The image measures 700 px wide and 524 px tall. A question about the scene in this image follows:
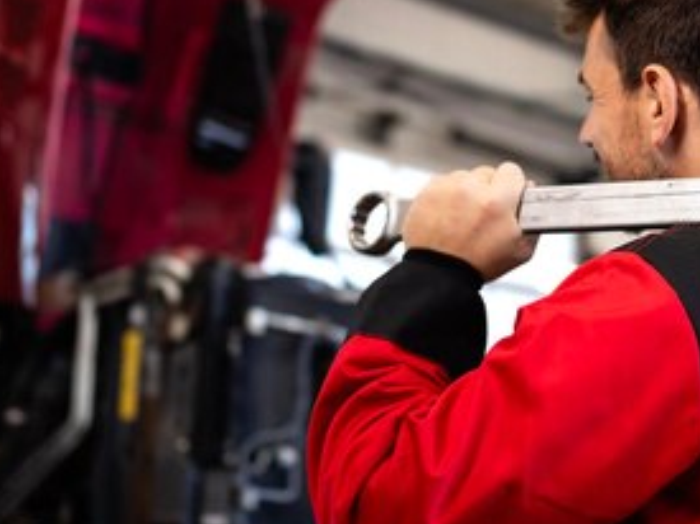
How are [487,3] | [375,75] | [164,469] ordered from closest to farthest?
[164,469], [487,3], [375,75]

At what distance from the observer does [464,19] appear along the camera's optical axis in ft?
18.2

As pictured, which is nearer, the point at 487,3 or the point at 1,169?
the point at 1,169

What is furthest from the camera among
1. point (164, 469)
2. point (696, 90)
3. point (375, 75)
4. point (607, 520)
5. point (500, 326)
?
point (375, 75)

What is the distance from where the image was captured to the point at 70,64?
3326 mm

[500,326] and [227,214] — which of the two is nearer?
[500,326]

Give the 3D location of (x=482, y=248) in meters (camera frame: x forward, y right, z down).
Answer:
(1.31, 0.13, -0.01)

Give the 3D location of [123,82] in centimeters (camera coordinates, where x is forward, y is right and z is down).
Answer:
(352, -59, -47)

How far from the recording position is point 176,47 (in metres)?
3.58

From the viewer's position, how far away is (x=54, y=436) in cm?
338

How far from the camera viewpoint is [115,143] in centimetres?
351

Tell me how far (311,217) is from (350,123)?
267 inches

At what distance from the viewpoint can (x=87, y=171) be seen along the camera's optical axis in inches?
135

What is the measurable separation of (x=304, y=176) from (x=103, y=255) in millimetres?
582

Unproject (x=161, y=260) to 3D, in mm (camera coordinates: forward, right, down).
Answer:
(3155, -438, -3)

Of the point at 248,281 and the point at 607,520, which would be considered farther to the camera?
the point at 248,281

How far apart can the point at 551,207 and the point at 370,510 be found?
365 millimetres

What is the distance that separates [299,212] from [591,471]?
2.61m

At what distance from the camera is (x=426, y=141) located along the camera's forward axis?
1013cm

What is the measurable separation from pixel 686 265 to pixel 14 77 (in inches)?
91.8

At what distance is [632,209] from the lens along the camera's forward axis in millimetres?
1308

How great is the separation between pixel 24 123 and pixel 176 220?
22.5 inches

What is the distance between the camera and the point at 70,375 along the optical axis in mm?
3521
